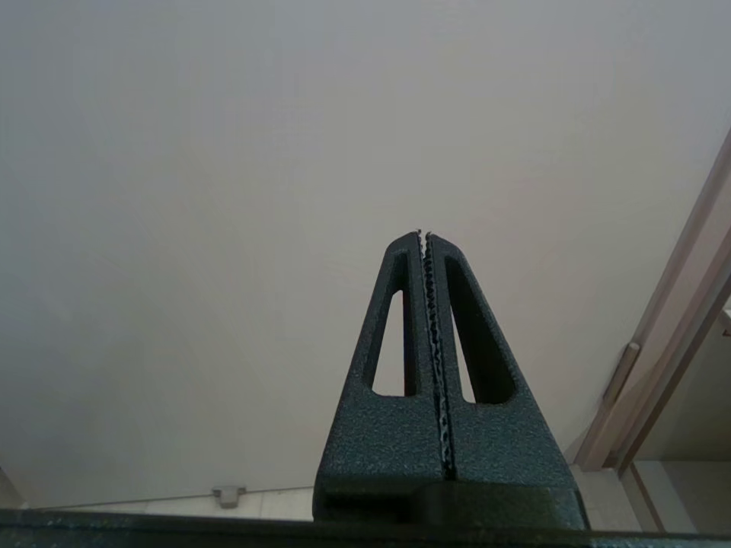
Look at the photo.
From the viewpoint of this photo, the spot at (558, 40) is 43 centimetres away.
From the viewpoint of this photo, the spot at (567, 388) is 74 centimetres away.
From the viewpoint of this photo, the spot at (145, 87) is 43 centimetres away.
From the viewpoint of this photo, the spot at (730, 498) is 81 centimetres away.
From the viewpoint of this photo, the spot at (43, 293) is 56 centimetres away.
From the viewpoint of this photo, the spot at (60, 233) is 51 centimetres away.
